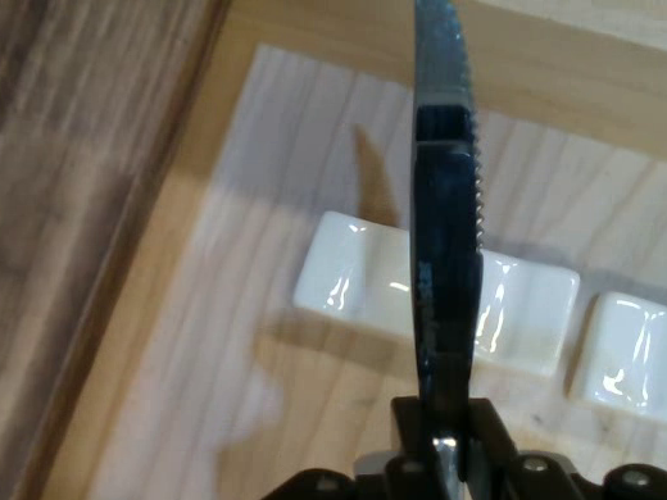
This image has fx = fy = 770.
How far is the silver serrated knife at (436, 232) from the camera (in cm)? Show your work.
Physical size ≈ 1.3 cm
Opposite edges: (410, 233), (479, 232)
Size in pixels = √((479 − 410)² + (233 − 232)²) = 69 px
Distance from the camera = focal length × physical size ÷ size in pixels = 770 × 1.3 ÷ 69 = 14.5 cm
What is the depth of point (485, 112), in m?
0.322
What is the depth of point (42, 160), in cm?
24.0
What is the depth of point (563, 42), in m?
0.249
